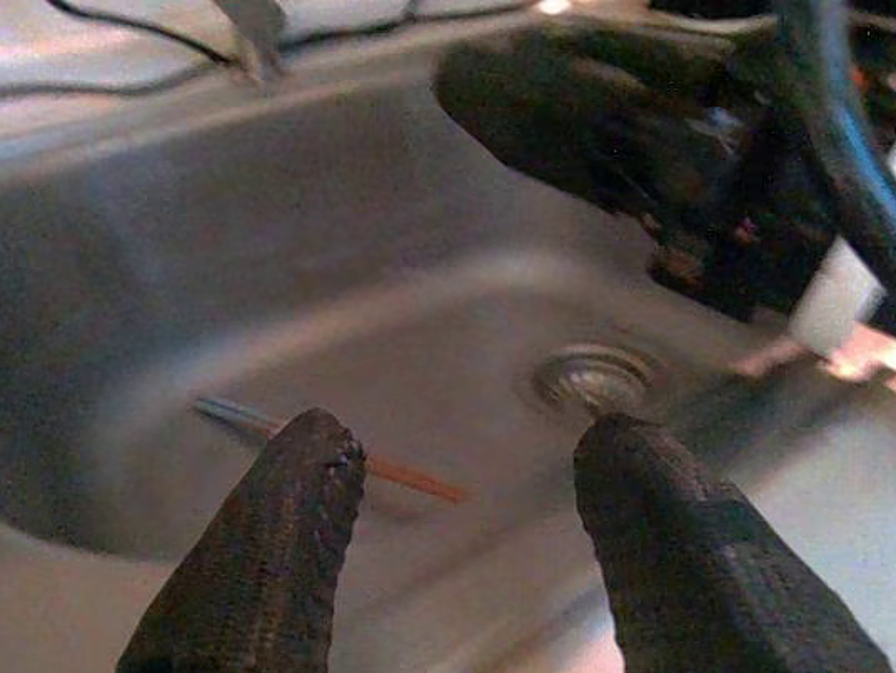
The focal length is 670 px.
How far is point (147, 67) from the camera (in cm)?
44.3
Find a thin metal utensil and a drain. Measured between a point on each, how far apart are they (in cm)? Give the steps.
Thin metal utensil: at (217, 408), depth: about 46.0 cm
Drain: at (588, 376), depth: about 49.6 cm
Difference in the image plane: about 26.5 cm
Depth difference = 49.6 - 46.0 = 3.6 cm
Distance = sqrt(difference in the image plane^2 + depth difference^2) = sqrt(26.5^2 + 3.6^2) = 26.7 cm
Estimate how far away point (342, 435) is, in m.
0.097
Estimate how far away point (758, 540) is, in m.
0.067
